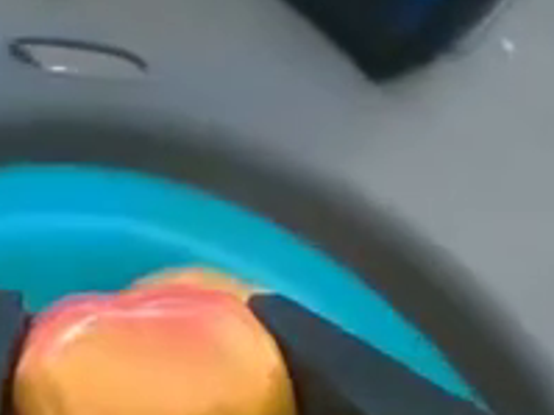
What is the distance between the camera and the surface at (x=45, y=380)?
approximately 85 millimetres
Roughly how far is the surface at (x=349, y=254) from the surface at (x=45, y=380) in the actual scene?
approximately 134 millimetres
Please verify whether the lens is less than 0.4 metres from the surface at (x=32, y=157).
yes
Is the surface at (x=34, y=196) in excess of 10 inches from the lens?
no
